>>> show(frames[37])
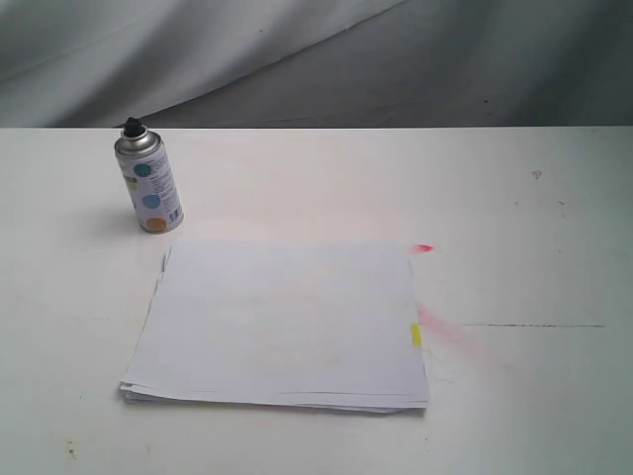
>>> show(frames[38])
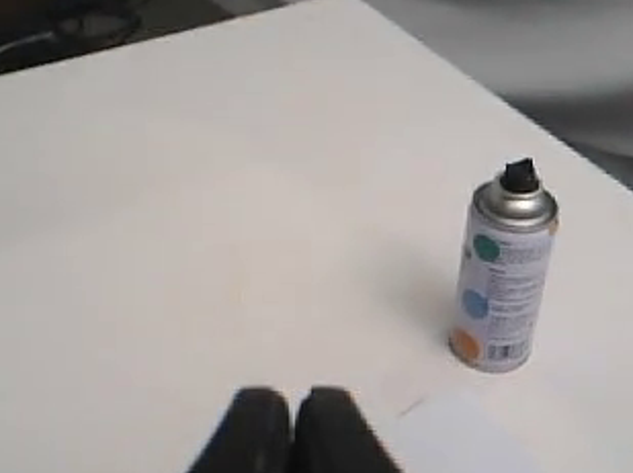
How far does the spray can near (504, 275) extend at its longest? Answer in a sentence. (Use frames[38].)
I'd put the spray can near (504, 275) at 16.4 cm.

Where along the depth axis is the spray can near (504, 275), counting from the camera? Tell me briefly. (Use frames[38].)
About 69.4 cm.

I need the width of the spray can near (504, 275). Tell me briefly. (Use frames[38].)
Around 5.7 cm across.

